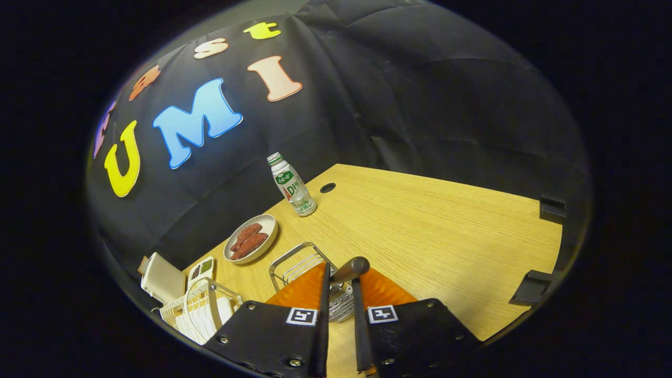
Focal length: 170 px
Camera distance of the point at column 316, row 188? I need it in cm. Write numbers in words. sixty-three centimetres
Would you say the point at column 419, row 259 or the point at column 391, row 239 is farther from the camera? the point at column 391, row 239
Could you estimate how far the point at column 429, row 209 is from the camera? I need it in cm. Write numbers in words. twenty-eight centimetres
What distance separates the point at column 237, row 287 from the camera? I need it in cm. Write numbers in words. twenty-nine centimetres
At what distance from the camera does the point at column 274, row 229 appear? I need it in cm. Write numbers in words. forty-one centimetres
For this image, determine the depth of the point at column 313, row 293. I need it in cm. Write numbers in words. nine centimetres
I want to know how far the point at column 316, row 188 is from the point at column 313, row 293. I need it in cm. Write numbers in words. fifty-five centimetres
